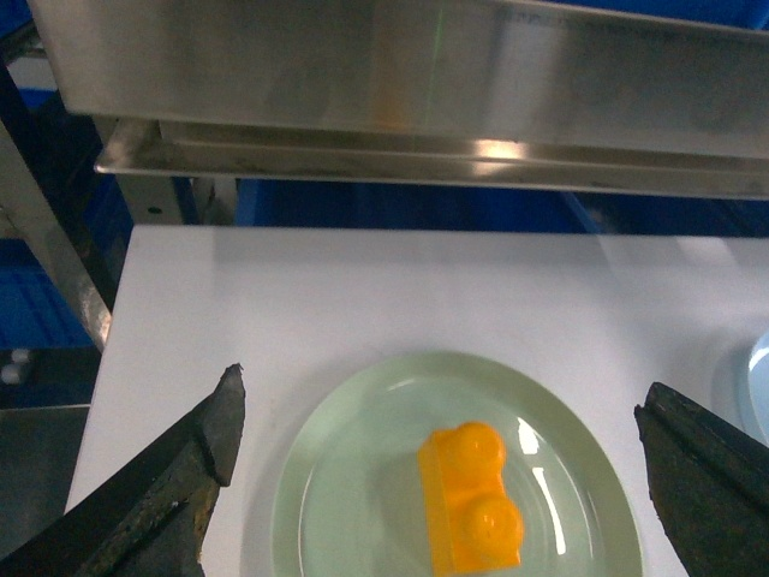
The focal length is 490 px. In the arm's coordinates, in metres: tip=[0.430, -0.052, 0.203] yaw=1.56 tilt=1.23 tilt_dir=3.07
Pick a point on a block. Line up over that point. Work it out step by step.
Block: at (472, 498)
Going straight down, the gripper lands at: (365, 573)
Offset right in the image ≈ 0.041 m
Offset up in the image ≈ 0.019 m
Image right, in the arm's axes = (cos(yaw), sin(yaw)) = (cos(1.56), sin(1.56)) = (0.011, 1.000)
Image up, in the arm's axes = (-sin(yaw), cos(yaw)) = (-1.000, 0.011)
Move = offset right * image right + offset up * image up = 0.041 * (0.011, 1.000) + 0.019 * (-1.000, 0.011) = (-0.019, 0.041) m
Goal = tip + move = (0.430, -0.052) + (-0.019, 0.041) = (0.411, -0.011) m
Distance to move = sqrt((-0.019)^2 + 0.041^2) = 0.045 m
Lined up before the move (within 0.02 m)? 0.045 >= 0.02, so no
